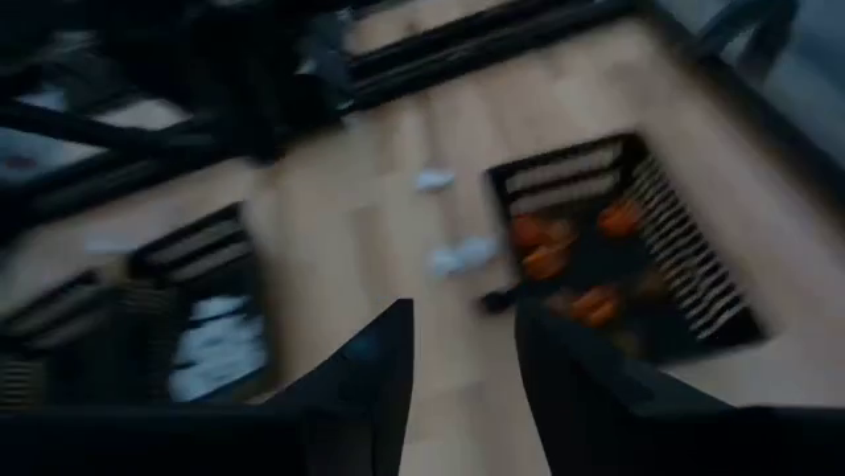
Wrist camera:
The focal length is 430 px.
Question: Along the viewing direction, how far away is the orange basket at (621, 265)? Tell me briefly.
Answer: 29.9 centimetres.

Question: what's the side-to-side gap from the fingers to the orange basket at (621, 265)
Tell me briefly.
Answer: 12.8 centimetres to the right or so.

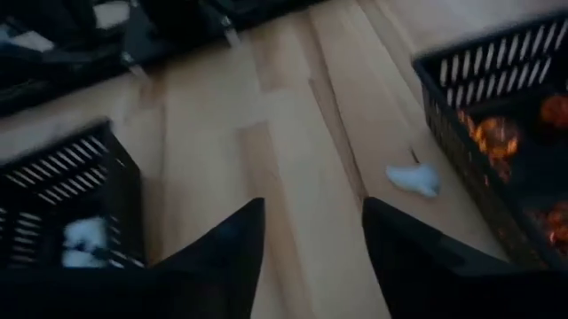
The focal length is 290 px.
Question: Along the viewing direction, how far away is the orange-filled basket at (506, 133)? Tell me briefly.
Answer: 18.3 centimetres.

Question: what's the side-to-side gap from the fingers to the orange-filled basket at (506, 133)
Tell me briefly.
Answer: 13.1 centimetres to the right or so.

